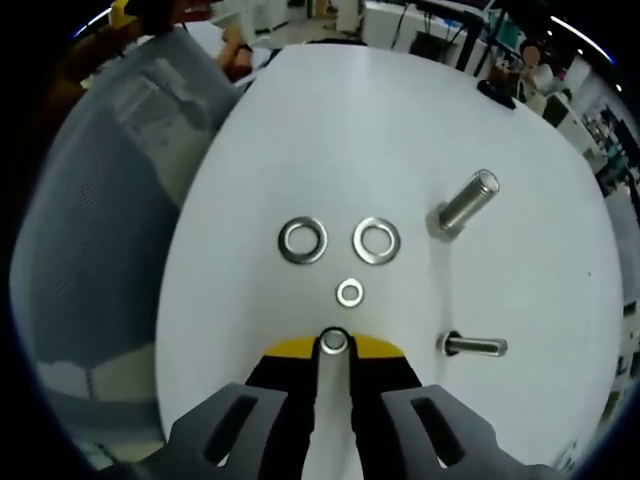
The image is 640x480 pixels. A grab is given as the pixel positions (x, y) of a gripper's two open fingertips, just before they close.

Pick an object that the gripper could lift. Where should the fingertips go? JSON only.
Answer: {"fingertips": [[446, 182], [484, 227]]}

